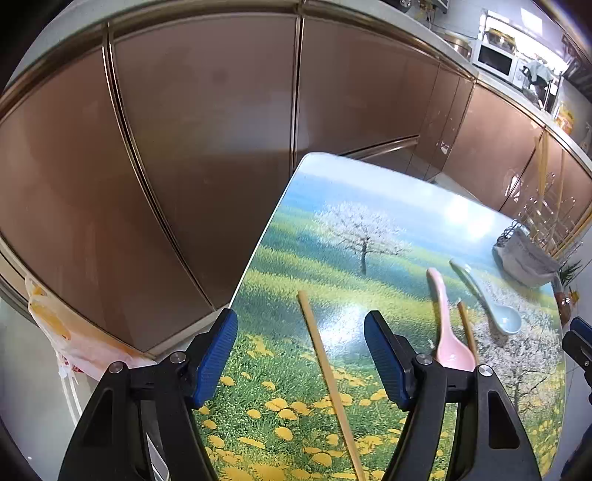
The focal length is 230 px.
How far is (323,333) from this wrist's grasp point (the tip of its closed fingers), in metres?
0.094

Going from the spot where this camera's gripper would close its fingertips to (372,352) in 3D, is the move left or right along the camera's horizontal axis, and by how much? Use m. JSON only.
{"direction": "right", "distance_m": 0.035}

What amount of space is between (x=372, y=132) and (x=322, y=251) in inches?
16.06

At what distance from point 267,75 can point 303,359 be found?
362mm

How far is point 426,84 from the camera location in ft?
1.570

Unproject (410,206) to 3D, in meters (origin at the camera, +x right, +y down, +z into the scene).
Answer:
(0.181, -0.076, 0.340)

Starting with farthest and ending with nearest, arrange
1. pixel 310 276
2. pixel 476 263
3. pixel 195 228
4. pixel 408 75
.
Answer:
pixel 408 75 → pixel 195 228 → pixel 476 263 → pixel 310 276

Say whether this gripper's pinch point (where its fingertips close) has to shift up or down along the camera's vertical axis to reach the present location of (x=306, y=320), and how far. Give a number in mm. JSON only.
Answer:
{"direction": "down", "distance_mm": 32}

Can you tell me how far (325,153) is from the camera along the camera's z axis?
0.413m

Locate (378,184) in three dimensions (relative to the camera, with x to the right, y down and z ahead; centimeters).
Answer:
(13.5, -11.7, 36.6)

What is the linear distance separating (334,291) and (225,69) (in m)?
0.308

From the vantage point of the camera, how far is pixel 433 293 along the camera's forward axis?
0.243 meters

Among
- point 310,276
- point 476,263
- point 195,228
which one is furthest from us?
point 195,228

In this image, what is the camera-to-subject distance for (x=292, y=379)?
18.2 cm

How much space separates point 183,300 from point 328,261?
382 millimetres

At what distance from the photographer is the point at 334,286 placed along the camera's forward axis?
244 millimetres

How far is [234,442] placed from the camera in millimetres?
140

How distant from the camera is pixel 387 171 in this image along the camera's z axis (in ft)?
1.304

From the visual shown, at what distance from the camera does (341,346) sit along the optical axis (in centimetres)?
20.3

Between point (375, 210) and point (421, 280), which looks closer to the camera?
point (421, 280)

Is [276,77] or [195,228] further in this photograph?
[195,228]

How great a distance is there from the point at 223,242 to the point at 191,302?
0.606ft

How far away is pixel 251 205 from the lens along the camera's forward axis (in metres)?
0.425

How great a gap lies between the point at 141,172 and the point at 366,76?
17.58 inches

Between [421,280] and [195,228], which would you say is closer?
[421,280]

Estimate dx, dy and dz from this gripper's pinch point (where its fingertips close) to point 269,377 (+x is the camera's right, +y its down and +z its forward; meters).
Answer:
(-0.027, 0.078, 0.051)

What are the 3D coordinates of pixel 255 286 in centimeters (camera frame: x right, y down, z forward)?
(-4.8, 3.6, 23.7)
